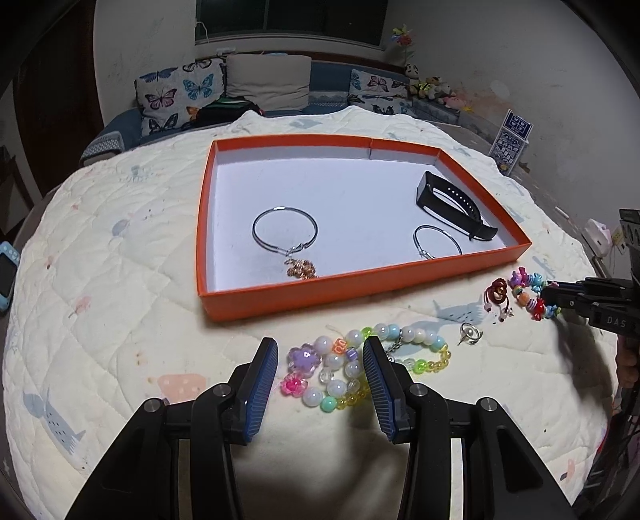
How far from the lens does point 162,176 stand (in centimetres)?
21.7

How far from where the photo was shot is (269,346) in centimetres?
10.3

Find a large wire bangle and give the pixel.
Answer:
[285, 230]

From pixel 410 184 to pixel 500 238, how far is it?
4.92 inches

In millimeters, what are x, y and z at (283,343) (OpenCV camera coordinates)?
(-20, 36, 130)

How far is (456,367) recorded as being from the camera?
131 mm

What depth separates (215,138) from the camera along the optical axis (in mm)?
281

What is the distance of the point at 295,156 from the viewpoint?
248 mm

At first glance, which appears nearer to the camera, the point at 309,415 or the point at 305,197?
the point at 309,415

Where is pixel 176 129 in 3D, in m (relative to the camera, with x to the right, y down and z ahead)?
(-0.881, -0.908, 1.103)

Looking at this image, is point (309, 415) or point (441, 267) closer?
point (309, 415)

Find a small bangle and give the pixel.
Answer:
(437, 241)

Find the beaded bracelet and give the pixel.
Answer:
(360, 364)

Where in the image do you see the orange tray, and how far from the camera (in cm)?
(352, 294), 14.5 cm

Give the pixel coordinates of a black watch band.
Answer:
(452, 204)

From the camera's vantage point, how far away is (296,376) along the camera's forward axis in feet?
0.38

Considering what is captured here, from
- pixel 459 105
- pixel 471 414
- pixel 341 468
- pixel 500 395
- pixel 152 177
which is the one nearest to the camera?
pixel 471 414

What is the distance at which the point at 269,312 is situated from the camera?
13.5 cm

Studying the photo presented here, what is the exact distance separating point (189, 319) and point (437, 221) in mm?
226

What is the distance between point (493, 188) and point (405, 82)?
2245 millimetres

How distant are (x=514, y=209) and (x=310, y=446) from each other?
1.238ft

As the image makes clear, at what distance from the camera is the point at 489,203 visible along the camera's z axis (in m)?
0.23
